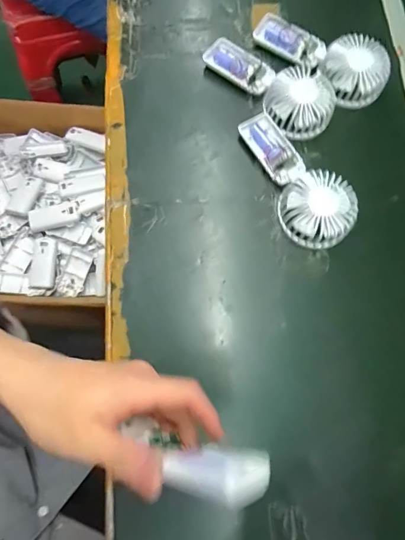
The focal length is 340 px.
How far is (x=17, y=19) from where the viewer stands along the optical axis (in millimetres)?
750

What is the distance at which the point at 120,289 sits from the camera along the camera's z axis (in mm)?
394

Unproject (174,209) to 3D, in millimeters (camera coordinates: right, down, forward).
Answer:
(-35, -75, 419)

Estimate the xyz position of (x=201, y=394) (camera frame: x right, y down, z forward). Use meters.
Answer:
(-0.001, 0.086, 0.236)

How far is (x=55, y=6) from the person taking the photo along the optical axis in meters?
0.722

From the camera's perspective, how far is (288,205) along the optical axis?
0.387 m

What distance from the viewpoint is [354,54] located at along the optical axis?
1.444 ft

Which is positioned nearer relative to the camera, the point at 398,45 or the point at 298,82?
the point at 298,82

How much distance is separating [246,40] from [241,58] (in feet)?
0.174

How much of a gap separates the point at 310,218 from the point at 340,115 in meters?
0.305

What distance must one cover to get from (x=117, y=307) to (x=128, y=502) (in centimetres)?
24.0

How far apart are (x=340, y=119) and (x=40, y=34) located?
0.694 m

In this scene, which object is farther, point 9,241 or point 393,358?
point 9,241

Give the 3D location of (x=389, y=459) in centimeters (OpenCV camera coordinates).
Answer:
(18.5, 18.7, 33.7)

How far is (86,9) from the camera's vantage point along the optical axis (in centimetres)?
70.9

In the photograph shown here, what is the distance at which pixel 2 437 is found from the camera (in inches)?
15.87

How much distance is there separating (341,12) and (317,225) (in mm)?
396

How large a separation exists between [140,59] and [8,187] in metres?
0.398

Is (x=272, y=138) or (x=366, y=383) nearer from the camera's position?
(x=366, y=383)

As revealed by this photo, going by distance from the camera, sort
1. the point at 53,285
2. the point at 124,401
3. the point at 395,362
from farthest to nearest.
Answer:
the point at 53,285 → the point at 395,362 → the point at 124,401

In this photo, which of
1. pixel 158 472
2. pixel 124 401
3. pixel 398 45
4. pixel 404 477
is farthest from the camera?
pixel 398 45

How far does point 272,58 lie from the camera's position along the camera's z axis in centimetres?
47.8

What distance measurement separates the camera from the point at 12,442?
1.335ft
